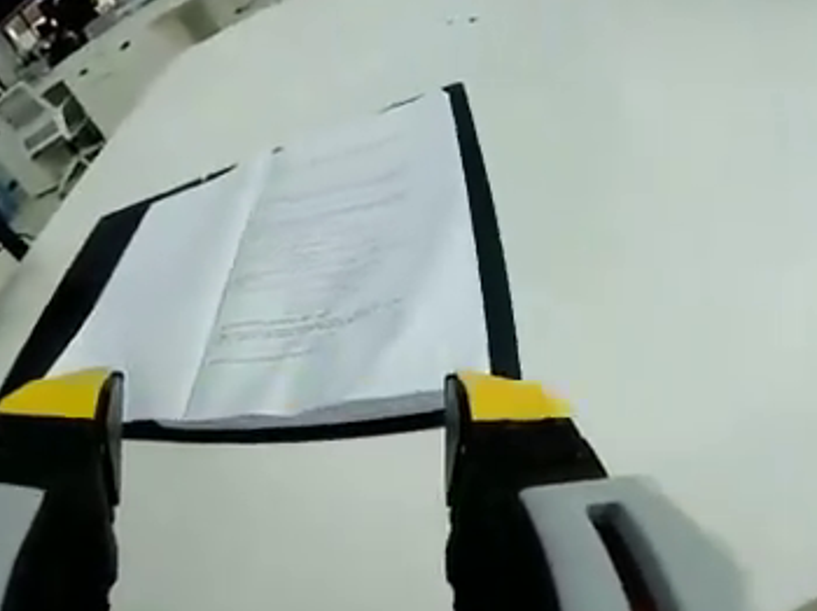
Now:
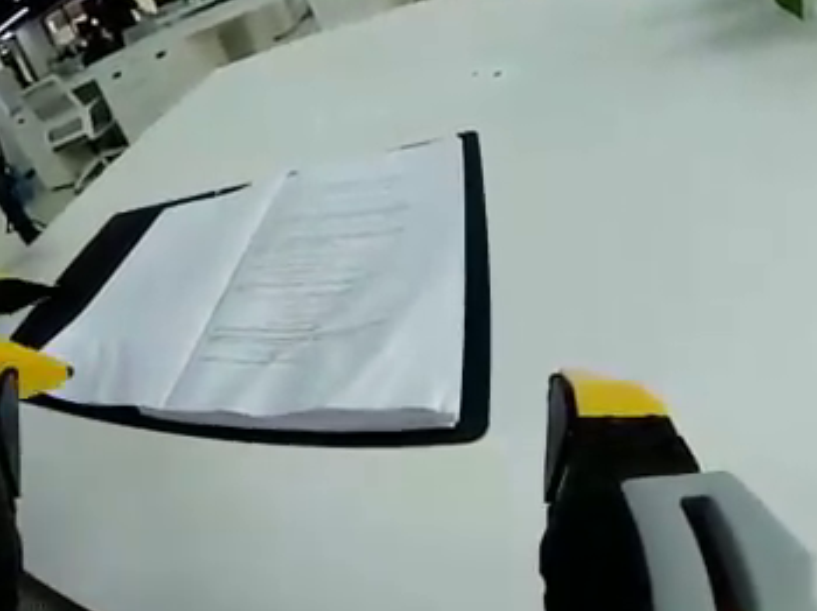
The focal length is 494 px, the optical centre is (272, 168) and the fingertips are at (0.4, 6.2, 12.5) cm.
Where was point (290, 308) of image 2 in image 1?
[298, 295]
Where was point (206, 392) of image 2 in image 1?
[224, 396]
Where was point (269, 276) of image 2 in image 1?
[270, 263]
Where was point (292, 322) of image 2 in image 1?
[302, 310]
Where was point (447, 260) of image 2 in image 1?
[453, 223]
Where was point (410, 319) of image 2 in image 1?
[425, 292]
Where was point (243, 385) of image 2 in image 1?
[263, 384]
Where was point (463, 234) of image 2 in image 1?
[465, 193]
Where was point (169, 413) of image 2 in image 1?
[190, 423]
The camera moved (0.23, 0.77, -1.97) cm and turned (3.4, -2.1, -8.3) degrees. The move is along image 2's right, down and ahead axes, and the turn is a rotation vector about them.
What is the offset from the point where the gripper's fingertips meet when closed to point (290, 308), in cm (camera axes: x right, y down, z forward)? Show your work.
Match in image 1: (298, 295)
Lens distortion: too large to triangulate
Depth: about 33.2 cm
Right of the camera: about 1.2 cm
Down from the camera: about 9.8 cm
Offset = (right, down, depth) - fingertips = (1.2, 9.8, 33.2) - (0.4, 6.2, 12.5) = (0.8, 3.6, 20.7) cm
Would closing now pinch that exact spot? no
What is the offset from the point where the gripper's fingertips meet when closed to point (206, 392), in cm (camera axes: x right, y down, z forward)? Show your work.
Match in image 1: (224, 396)
Lens distortion: noticeable, but triangulation still works here
With the camera's turn undone = (224, 396) rotated by (-3.4, 2.1, 8.3) degrees = (206, 423)
Parallax in y = 423 - 392 = 31 px
Pixels from centre = 423 - 168 = 255 px
Depth = (focal length * move down - pixels from centre * move ahead) / parallax = (494 * 0.77 - 255 * (-1.97)) / 31 = (380.38 - (-502.35)) / 31 = 882.73 / 31 = 28.5 cm
Right of the camera: about -4.2 cm
Down from the camera: about 14.1 cm
Offset = (right, down, depth) - fingertips = (-4.2, 14.1, 28.5) - (0.4, 6.2, 12.5) = (-4.6, 7.9, 16.0) cm
Would closing now pinch that exact spot? no
